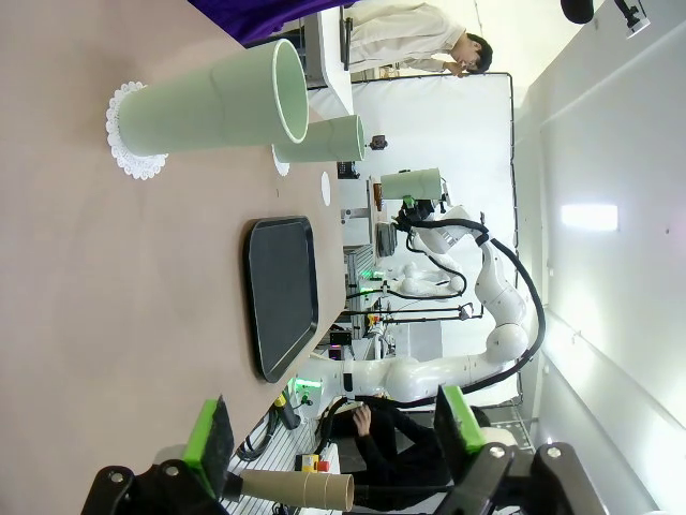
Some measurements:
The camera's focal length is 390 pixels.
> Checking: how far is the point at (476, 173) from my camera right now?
Approximately 353.7 centimeters.
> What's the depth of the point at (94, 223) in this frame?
It's roughly 27.2 centimeters from the lens.
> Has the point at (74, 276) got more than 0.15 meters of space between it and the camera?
yes
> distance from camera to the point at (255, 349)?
Roughly 57.5 centimeters from the viewpoint.
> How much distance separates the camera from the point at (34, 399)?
I'd estimate 19.6 centimeters.
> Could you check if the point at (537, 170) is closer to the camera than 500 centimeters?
yes
